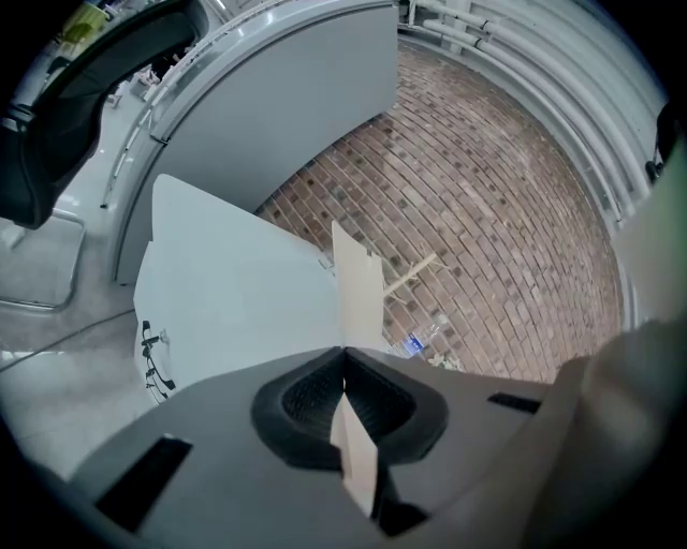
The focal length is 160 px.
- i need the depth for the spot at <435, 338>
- 59.5 cm
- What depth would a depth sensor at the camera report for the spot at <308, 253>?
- 54.3 cm
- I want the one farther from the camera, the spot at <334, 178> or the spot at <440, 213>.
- the spot at <334, 178>
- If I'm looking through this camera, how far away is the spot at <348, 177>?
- 68.7 cm
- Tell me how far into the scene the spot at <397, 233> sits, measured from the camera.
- 64.0 cm
